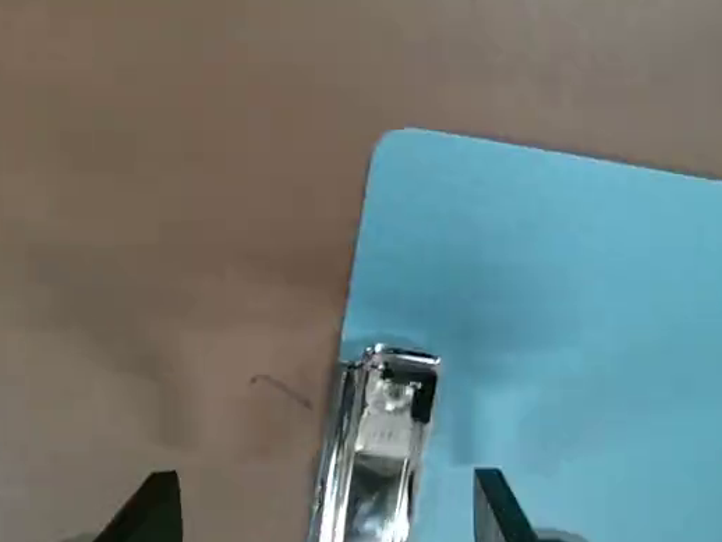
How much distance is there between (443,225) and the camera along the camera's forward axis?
5.94 inches

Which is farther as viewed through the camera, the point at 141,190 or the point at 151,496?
the point at 141,190

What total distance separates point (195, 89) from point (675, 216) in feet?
0.45

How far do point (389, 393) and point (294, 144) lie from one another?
0.07m

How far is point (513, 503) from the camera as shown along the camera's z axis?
118 mm

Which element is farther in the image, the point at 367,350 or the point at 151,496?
the point at 367,350

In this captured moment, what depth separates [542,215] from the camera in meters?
0.15

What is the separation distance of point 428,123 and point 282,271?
0.06m

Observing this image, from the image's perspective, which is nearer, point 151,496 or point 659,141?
point 151,496

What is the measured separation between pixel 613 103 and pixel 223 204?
0.11 metres

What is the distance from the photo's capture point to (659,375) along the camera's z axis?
0.508ft

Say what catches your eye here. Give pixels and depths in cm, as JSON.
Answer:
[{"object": "clip", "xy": [381, 475], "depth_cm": 15.8}]

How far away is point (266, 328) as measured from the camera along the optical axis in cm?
15.6

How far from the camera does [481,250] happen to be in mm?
152

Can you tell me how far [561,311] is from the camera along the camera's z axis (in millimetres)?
153

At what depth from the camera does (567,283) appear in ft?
0.50

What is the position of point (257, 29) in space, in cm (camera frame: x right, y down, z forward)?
(-2.8, -6.4, 14.5)

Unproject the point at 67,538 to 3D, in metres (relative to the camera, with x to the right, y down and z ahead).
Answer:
(-0.092, 0.085, 0.166)
